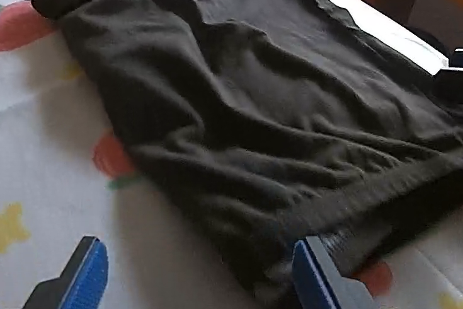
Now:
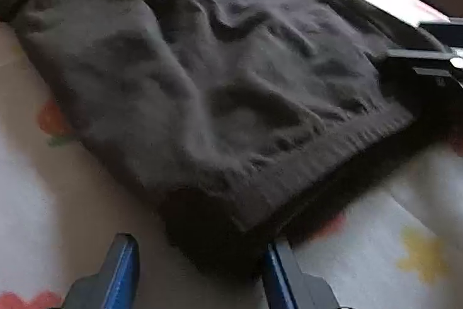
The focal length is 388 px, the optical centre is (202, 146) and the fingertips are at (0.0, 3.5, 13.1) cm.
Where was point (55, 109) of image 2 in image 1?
[111, 137]
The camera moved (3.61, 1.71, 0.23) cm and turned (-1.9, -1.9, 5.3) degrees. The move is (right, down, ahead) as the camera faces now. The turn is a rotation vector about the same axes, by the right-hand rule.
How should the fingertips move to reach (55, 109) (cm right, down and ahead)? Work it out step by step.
In image 1: (111, 137)
Lens distortion: too large to triangulate
Depth by eye ~ 18.7 cm
Right of the camera ~ -7.5 cm
Down from the camera ~ -1.9 cm
From the fingertips = (right, down, depth) - fingertips = (-7.5, -1.9, 18.7) - (0.0, 3.5, 13.1) = (-7.5, -5.4, 5.6) cm
Between the fingers? no
